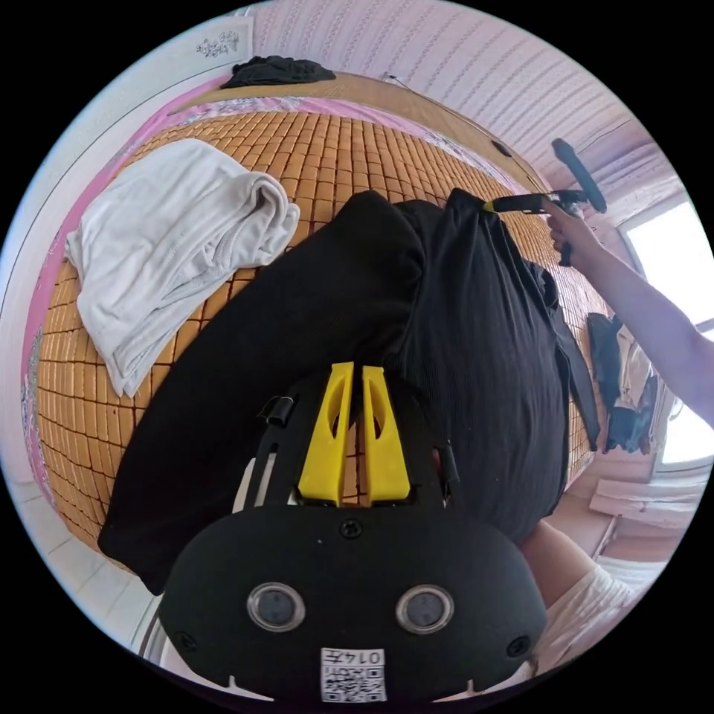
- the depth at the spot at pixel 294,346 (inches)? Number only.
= 8.3
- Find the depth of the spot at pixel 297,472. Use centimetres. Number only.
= 6.5
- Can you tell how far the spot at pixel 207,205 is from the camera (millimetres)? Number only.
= 149
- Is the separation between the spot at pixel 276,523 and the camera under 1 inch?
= No.
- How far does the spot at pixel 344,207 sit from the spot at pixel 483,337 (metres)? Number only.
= 0.274
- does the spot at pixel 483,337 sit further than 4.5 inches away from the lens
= Yes.
